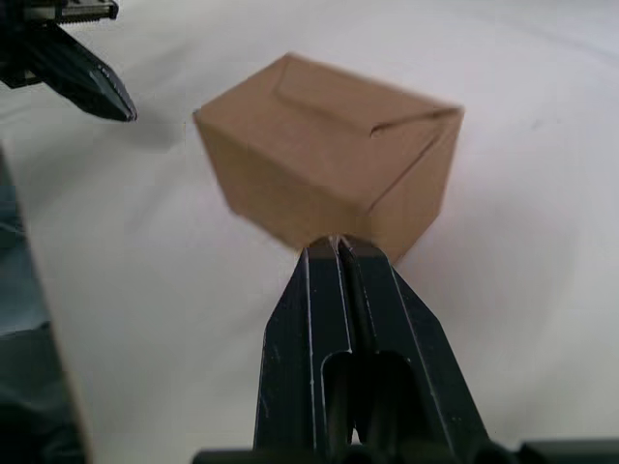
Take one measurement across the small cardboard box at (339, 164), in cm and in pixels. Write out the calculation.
Physical size: about 12.3 cm
Edge pixels: (195, 119), (441, 197)
Size in the image = sqrt((441 - 195)^2 + (197 - 119)^2) = 258 px
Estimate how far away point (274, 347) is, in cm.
6.1
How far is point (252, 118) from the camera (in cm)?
17.3
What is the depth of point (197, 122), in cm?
18.0
